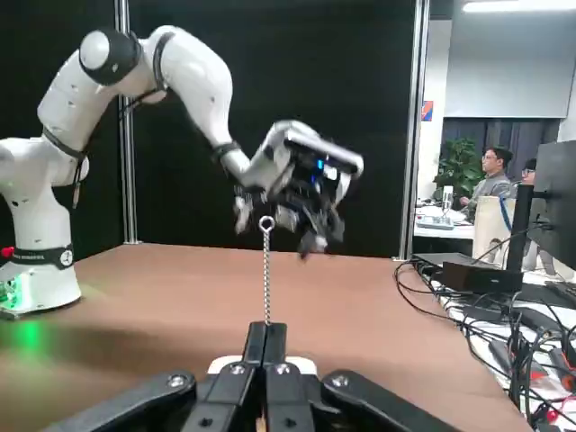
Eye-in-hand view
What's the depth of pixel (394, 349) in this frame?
70.9 centimeters
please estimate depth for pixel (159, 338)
71.2 centimeters
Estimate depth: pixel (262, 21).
132.0 centimeters
